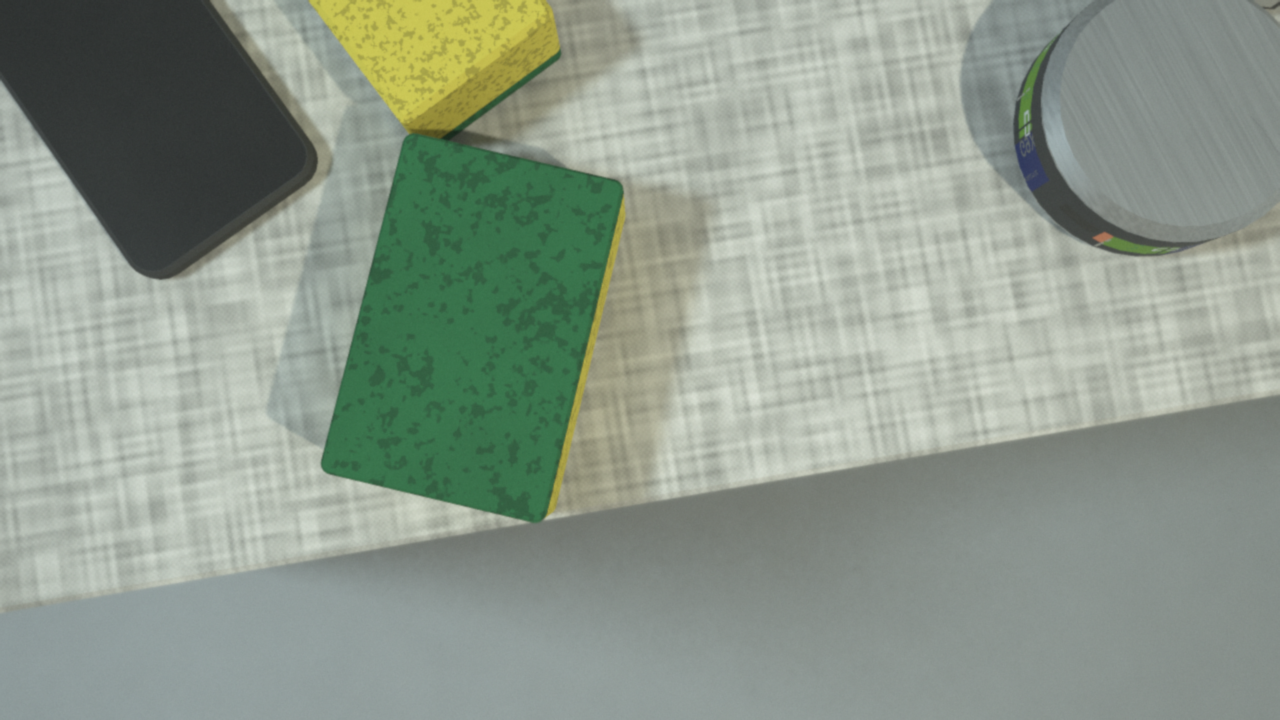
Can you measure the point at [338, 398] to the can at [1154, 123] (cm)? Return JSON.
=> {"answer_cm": 26.2}
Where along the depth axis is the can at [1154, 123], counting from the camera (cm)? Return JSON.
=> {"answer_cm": 33.3}
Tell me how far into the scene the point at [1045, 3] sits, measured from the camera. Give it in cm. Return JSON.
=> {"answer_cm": 37.2}
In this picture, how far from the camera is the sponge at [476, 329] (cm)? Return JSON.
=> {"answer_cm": 32.4}
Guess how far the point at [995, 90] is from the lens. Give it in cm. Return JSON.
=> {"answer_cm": 37.0}
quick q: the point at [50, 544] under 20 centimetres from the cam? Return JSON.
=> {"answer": false}
